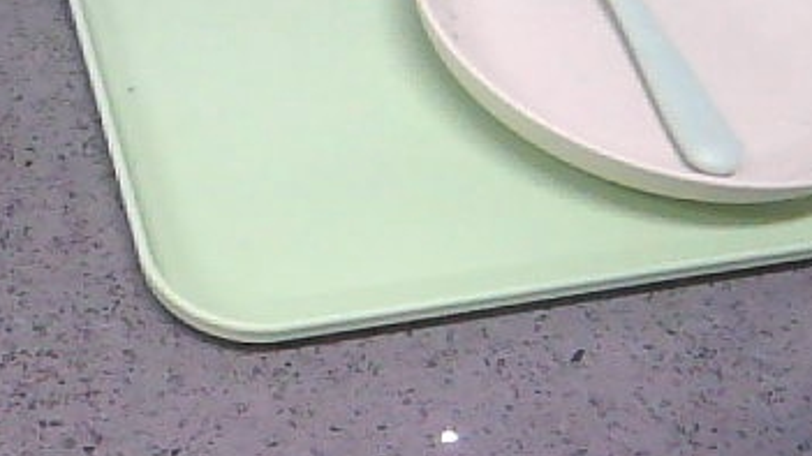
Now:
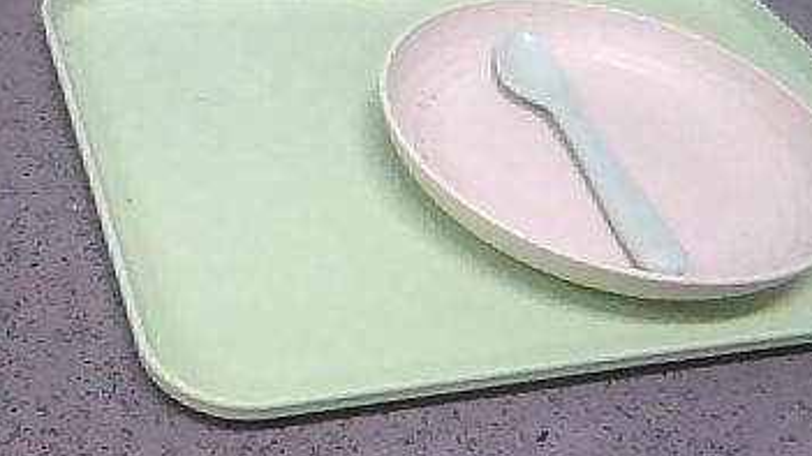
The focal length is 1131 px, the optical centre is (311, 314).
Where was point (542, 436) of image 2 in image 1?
[577, 356]
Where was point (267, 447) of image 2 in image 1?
[280, 371]
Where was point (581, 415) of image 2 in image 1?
[620, 332]
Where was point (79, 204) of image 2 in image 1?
[77, 93]
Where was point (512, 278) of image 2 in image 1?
[549, 177]
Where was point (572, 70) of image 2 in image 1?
out of view
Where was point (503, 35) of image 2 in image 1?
out of view
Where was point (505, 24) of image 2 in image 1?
out of view
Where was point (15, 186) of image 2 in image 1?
[6, 72]
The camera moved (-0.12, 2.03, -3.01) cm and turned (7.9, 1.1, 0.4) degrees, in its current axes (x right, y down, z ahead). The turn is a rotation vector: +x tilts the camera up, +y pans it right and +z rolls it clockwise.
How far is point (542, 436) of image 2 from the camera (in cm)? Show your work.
Match in image 1: (577, 356)
Lens distortion: small
Without the rotation = (577, 356) rotated by (-7.9, -1.1, -0.4) degrees = (559, 512)
Shift in y = 512 - 436 = 76 px
Pixels from centre = 512 - 314 = 198 px
Depth = (focal length * move down - pixels from centre * move ahead) / shift = (1131 * 2.03 - 198 * (-3.01)) / 76 = (2295.93 - (-595.98)) / 76 = 2891.91 / 76 = 38.1 cm
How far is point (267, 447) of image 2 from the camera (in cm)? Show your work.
Match in image 1: (280, 371)
Lens distortion: small
Without the rotation = (280, 371) rotated by (-7.9, -1.1, -0.4) degrees = (258, 530)
Shift in y = 530 - 447 = 83 px
Pixels from centre = 530 - 314 = 216 px
Depth = (focal length * move down - pixels from centre * move ahead) / shift = (1131 * 2.03 - 216 * (-3.01)) / 83 = (2295.93 - (-650.16)) / 83 = 2946.09 / 83 = 35.5 cm
